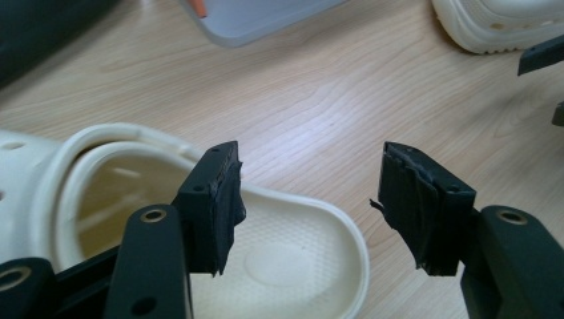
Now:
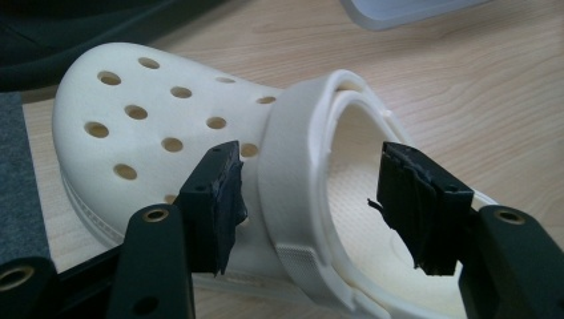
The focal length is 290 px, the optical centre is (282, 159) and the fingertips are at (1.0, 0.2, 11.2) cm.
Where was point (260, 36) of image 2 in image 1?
[110, 75]
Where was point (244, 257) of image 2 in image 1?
out of view
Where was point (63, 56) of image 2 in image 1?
out of view
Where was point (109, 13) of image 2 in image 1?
out of view
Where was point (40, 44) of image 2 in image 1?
out of view
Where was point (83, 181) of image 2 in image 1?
out of view
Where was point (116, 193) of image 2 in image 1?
out of view
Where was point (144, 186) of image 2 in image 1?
out of view
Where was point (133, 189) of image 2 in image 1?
out of view
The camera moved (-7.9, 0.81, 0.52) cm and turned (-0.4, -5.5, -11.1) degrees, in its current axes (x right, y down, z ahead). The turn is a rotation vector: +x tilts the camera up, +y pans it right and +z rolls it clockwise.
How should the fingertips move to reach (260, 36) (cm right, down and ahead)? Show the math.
In image 1: (110, 75)
Lens distortion: small
With the camera's turn undone = (110, 75) rotated by (0.4, 5.5, 11.1) degrees = (163, 49)
Parallax in x = 163 − 260 = -97 px
Pixels from centre = 163 − 282 = -119 px
Depth = (focal length × move right − pixels from centre × move ahead) / parallax = (290 × (-7.9) − (-119) × 0.52) / (-97) = (-2291 − (-61.88)) / (-97) = -2229.12 / (-97) = 23.0 cm
Right of the camera = (x − centre x) × depth / focal length = (260 − 282) × 23.0 / 290 = -1.7 cm
Down from the camera = (y − centre y) × depth / focal length = (36 − 159) × 23.0 / 290 = -9.8 cm
From the fingertips = (right, down, depth) − fingertips = (-1.7, -9.8, 23.0) − (1.0, 0.2, 11.2) = (-2.7, -10.0, 11.8) cm
If I closed now, would that point be between the fingertips? no
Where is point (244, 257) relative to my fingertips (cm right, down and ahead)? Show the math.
In image 1: out of view, so can't triangulate
Estimated depth ≈ 11.0 cm
Right of the camera = (x − centre x) × depth / focal length = (244 − 282) × 11.0 / 290 = -1.4 cm
Down from the camera = (y − centre y) × depth / focal length = (257 − 159) × 11.0 / 290 = 3.7 cm
From the fingertips = (right, down, depth) − fingertips = (-1.4, 3.7, 11.0) − (1.0, 0.2, 11.2) = (-2.4, 3.5, -0.2) cm
If I closed now, would that point be between the fingertips? no
